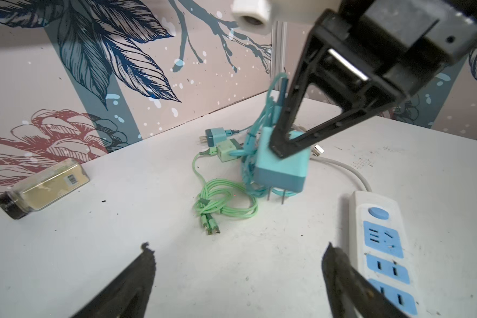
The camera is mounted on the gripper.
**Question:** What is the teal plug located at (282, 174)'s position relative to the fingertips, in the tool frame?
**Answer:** 3.9 centimetres right / 0.7 centimetres up / 6.2 centimetres forward

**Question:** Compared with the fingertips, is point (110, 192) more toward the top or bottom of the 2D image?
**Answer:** top

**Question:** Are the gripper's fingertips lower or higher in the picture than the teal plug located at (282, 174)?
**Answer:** lower

